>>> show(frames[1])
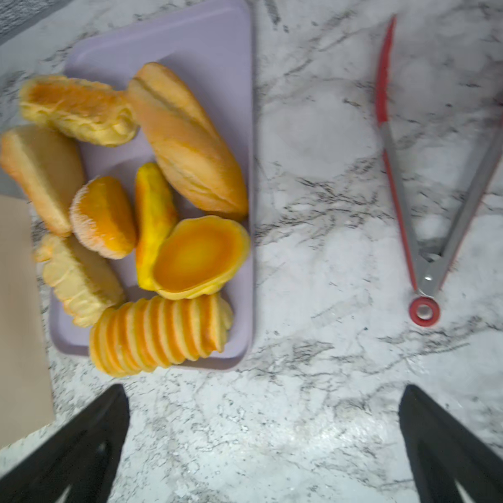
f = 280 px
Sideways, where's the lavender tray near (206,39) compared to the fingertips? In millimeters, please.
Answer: 65 left
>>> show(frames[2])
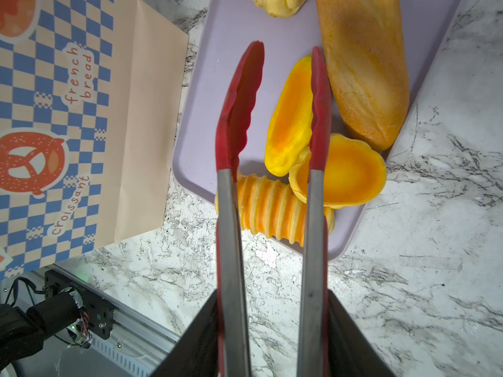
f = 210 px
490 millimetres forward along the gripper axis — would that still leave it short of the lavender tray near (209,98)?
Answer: No.
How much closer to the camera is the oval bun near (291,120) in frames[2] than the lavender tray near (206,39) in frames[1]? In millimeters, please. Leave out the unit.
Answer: 112
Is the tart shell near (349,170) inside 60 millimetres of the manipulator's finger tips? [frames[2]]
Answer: No.
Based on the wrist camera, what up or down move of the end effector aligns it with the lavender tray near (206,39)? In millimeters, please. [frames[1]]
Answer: 138 up
